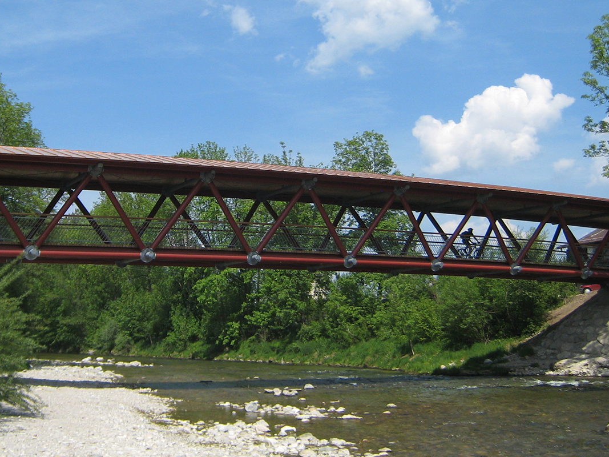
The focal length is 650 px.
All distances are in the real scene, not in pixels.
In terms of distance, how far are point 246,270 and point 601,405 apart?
30853mm

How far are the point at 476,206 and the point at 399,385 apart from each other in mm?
7397

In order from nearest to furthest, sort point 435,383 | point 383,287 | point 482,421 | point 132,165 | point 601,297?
point 482,421, point 132,165, point 435,383, point 601,297, point 383,287

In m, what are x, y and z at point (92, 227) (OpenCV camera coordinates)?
(-6.65, -0.03, 19.90)

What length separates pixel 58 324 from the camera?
51447mm

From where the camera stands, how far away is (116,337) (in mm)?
50693

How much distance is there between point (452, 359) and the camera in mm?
30961

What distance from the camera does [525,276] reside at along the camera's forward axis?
27.1 meters

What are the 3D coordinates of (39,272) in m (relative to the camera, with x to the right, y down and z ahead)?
(-14.49, 2.39, 34.39)

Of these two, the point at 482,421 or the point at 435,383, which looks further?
the point at 435,383

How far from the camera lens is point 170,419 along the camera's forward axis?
15011 mm

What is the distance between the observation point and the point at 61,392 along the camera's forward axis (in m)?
19.1

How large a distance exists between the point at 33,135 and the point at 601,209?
29395 mm

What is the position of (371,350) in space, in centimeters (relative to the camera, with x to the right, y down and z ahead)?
(362, 674, 3675)

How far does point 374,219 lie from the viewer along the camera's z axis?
22599 millimetres

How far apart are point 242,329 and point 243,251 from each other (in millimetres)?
24285

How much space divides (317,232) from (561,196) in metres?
21.0

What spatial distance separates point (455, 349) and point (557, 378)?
25.7ft

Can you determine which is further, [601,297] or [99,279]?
[99,279]

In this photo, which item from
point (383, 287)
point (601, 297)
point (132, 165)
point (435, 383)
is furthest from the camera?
point (383, 287)

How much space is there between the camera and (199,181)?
20.8 meters

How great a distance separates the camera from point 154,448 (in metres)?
11.0

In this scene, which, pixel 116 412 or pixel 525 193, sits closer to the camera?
pixel 116 412
